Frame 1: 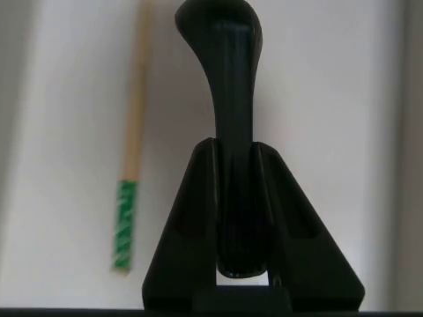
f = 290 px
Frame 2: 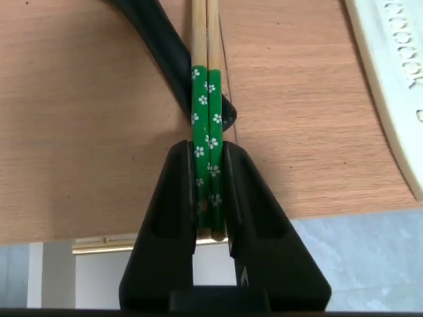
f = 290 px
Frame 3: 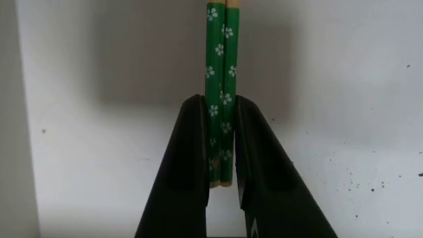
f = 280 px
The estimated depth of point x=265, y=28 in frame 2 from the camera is 16.2 cm.
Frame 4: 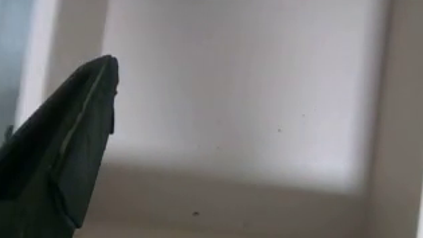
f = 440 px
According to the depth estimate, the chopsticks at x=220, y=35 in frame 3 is 11.2 cm from the camera.
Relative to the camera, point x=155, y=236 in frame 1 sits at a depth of 24.4 cm.
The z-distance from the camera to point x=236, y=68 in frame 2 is 15.5 cm.
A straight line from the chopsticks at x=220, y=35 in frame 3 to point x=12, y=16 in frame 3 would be 10.2 cm long.
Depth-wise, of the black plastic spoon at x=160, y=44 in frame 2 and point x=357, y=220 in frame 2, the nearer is the black plastic spoon at x=160, y=44 in frame 2.
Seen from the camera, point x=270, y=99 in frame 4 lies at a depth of 51.2 cm.
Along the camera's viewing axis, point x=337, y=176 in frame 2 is 15.1 cm out.
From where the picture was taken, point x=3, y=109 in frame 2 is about 13.6 cm away.
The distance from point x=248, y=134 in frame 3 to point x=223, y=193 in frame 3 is 6.0 cm.
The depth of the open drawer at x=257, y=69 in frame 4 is 51.3 cm.
